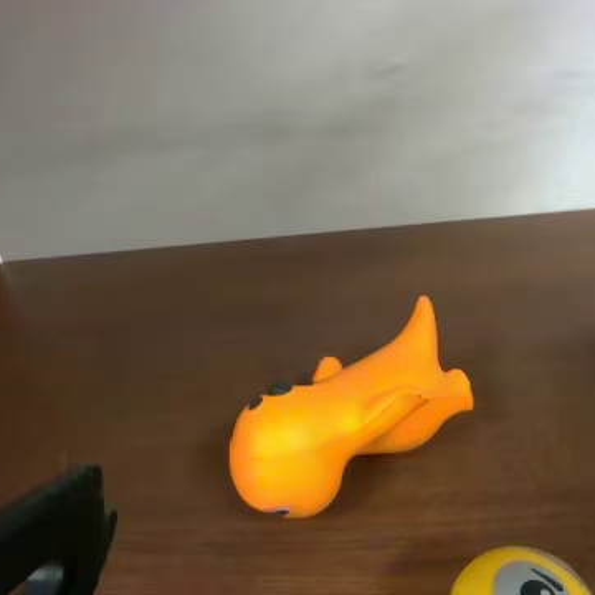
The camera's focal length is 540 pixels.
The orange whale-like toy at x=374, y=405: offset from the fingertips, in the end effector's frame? 0.2 cm right / 10.2 cm down / 15.8 cm forward
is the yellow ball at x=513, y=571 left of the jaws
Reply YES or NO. NO
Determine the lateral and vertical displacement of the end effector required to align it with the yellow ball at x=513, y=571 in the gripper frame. 5.2 cm right / 10.2 cm down
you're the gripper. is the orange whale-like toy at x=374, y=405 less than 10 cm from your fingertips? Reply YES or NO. NO
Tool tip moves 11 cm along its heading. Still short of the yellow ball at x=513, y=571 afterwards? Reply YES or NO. NO
